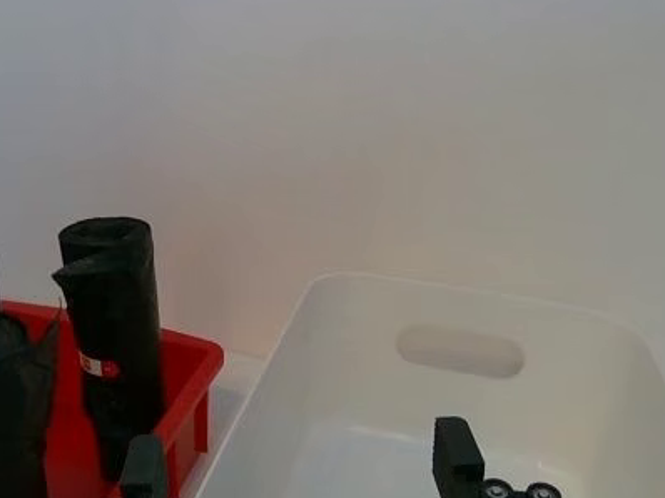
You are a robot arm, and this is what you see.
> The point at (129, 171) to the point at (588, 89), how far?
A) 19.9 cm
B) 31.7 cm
B) 31.7 cm
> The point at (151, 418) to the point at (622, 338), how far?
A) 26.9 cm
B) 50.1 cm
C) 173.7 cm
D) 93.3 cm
A) 26.9 cm
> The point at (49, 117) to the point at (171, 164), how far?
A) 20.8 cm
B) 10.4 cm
B) 10.4 cm
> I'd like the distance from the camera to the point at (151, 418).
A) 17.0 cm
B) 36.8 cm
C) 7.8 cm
B) 36.8 cm
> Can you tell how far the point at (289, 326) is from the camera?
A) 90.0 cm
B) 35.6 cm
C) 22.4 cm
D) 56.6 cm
B) 35.6 cm
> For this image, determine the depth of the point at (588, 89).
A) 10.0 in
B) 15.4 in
B) 15.4 in
